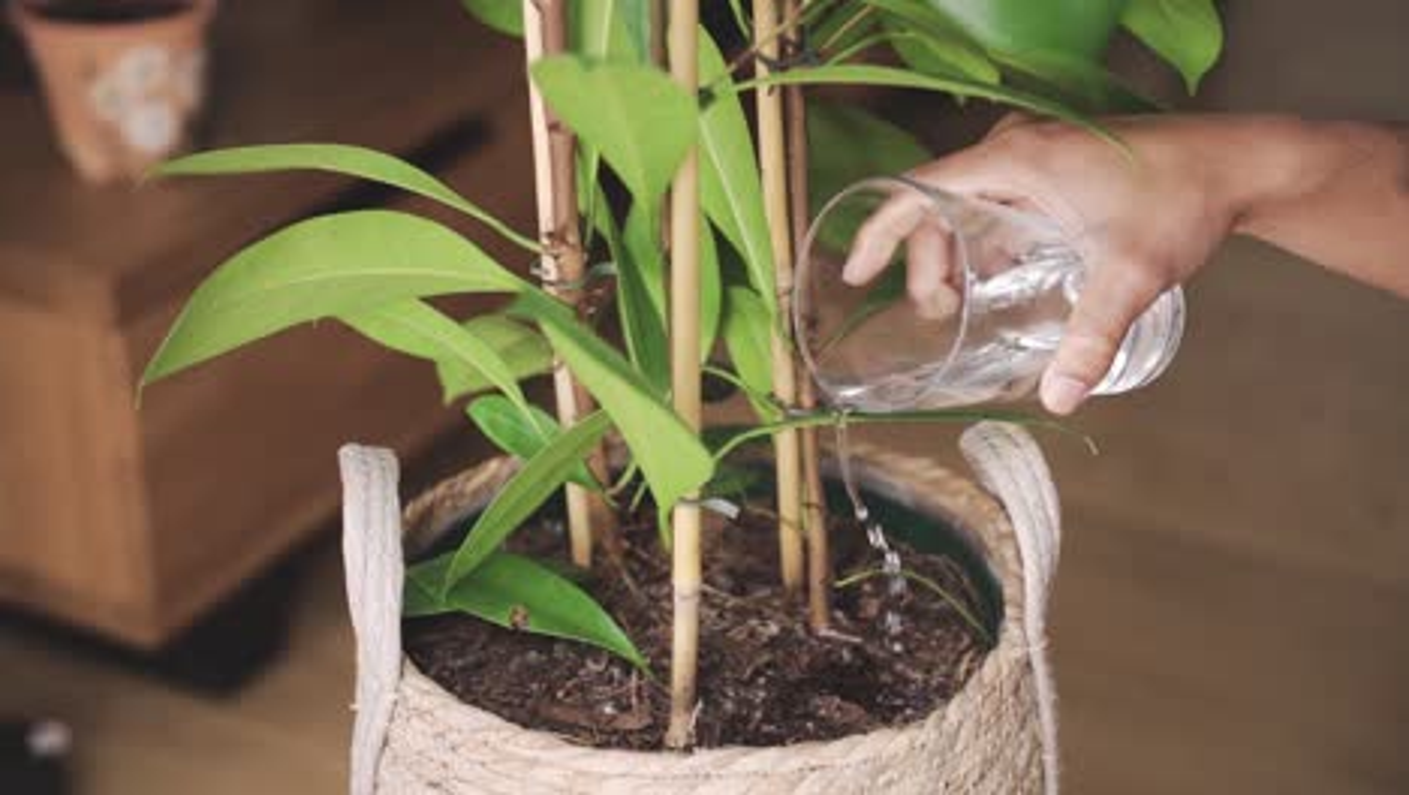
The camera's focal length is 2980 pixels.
* **gripper opening for the clear glass pitcher:** 8 centimeters
* **viewer distance to the green leaf at x=338, y=167:** 103 centimeters
* **the green leaf at x=338, y=167 tip-to-tip length:** 13 centimeters
